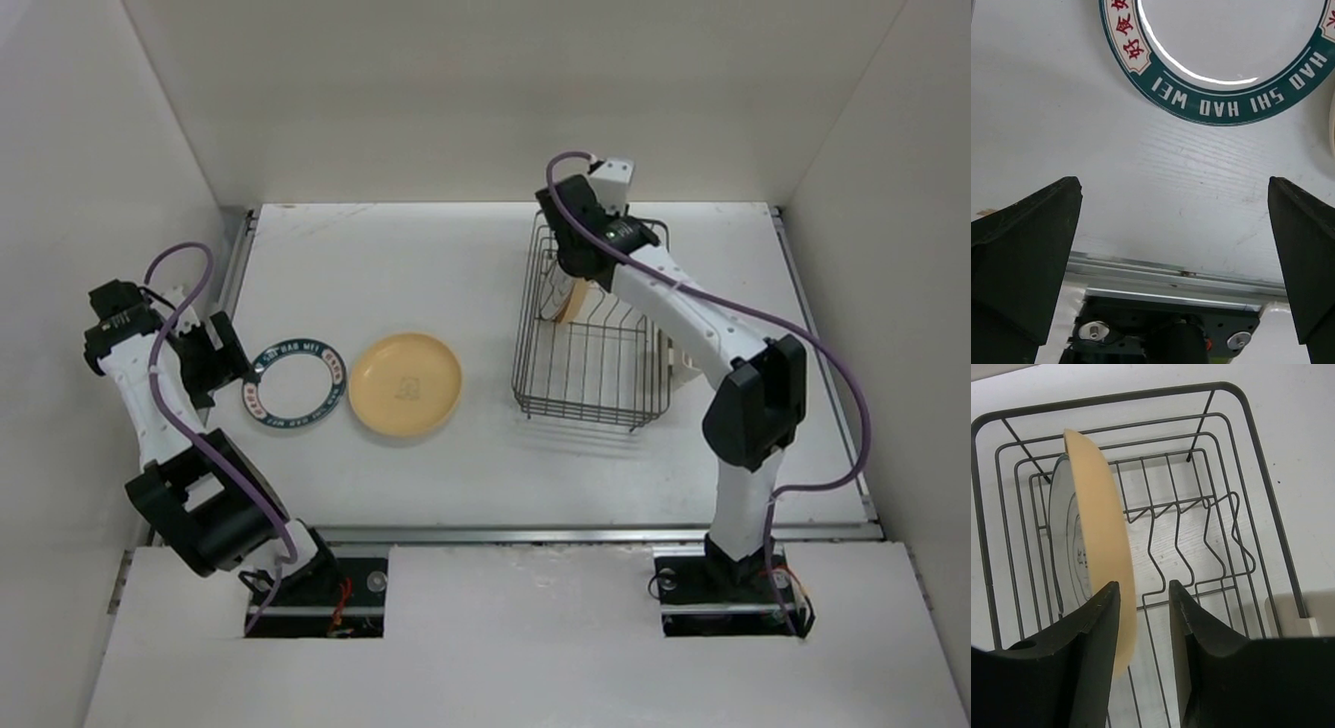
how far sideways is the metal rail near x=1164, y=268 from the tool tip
15 mm to the left, roughly.
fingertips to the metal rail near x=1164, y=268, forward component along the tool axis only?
About 53 mm.
